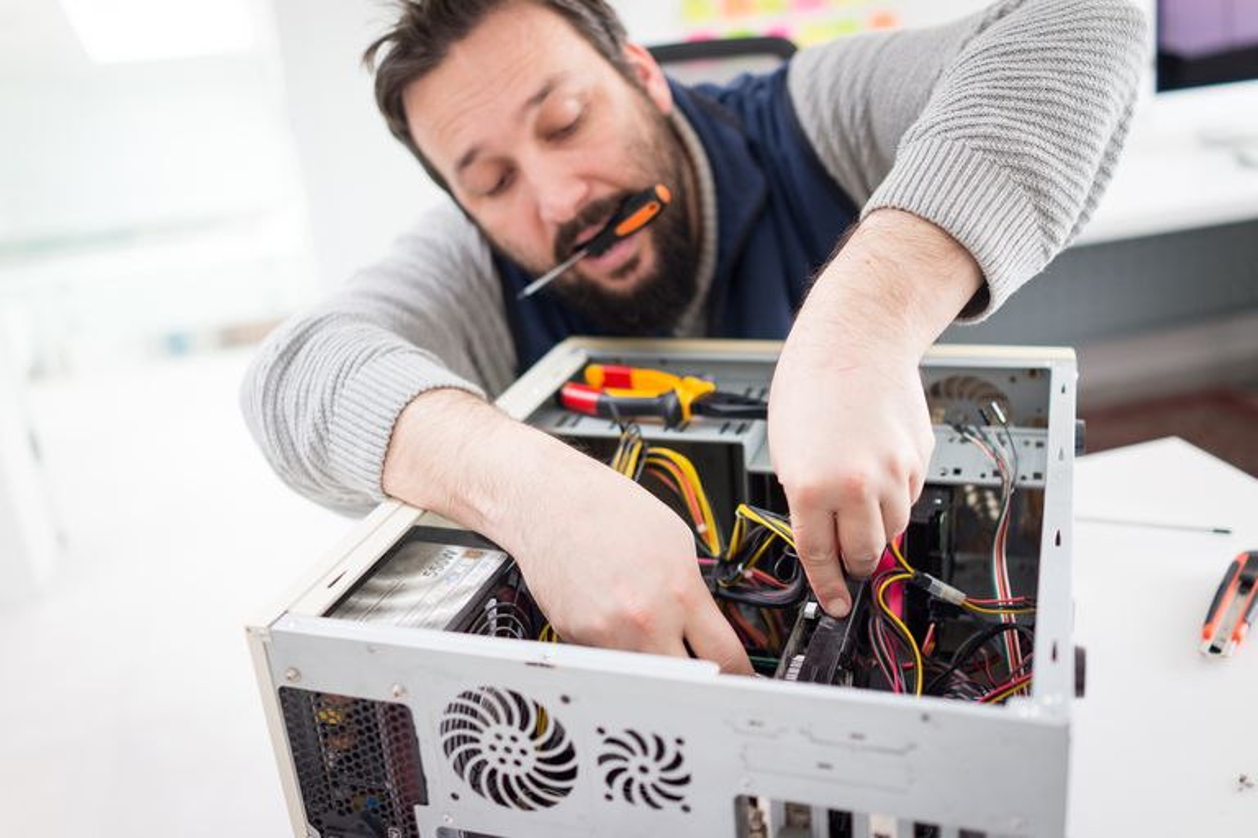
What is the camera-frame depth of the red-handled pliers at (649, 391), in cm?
81.5
